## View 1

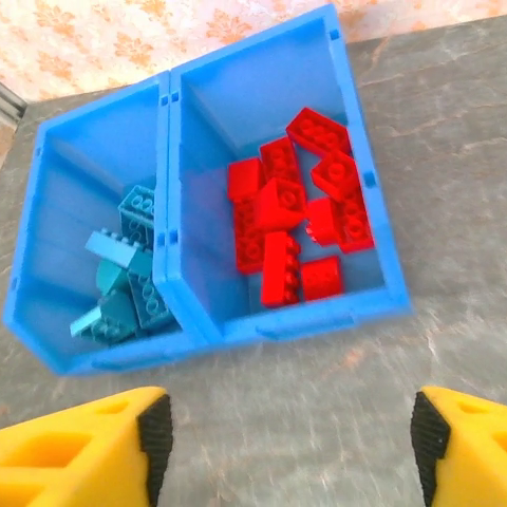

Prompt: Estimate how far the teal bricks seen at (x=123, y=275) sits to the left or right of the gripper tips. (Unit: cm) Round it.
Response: left 16 cm

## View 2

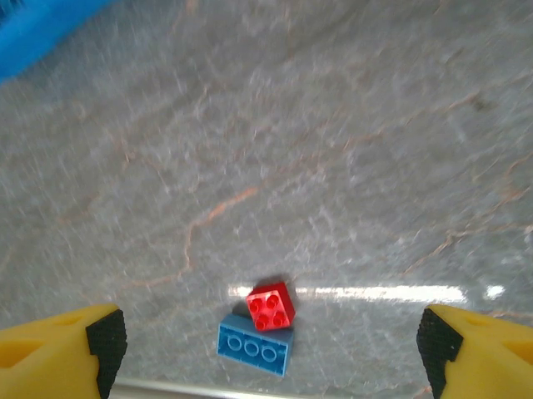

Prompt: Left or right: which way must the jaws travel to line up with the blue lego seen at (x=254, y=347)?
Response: left

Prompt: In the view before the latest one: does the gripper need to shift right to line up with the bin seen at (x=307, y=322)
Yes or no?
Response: yes

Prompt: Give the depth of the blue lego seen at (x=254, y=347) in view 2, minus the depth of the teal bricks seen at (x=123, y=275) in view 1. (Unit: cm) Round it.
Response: -12 cm

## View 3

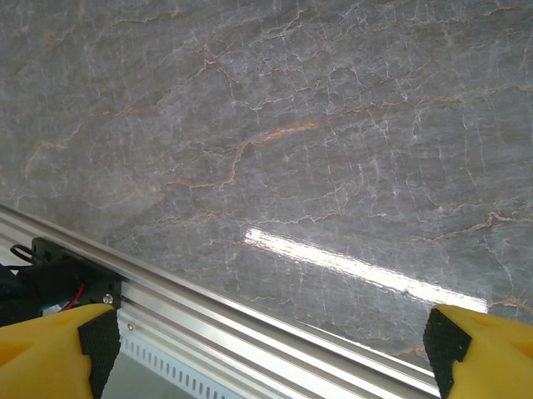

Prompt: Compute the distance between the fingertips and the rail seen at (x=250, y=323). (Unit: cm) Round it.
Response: about 28 cm

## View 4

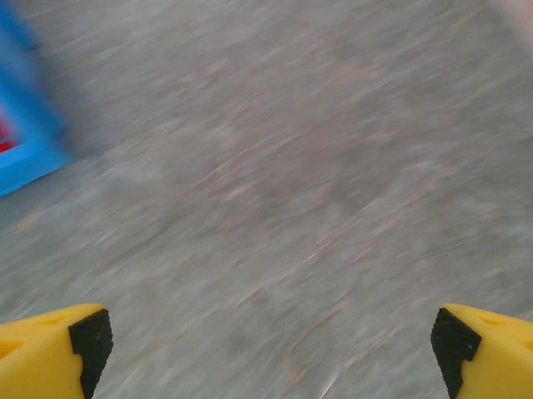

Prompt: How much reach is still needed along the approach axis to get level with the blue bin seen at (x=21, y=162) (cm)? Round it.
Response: about 19 cm

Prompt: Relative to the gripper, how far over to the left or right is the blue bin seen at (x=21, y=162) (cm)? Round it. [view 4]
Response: left 21 cm

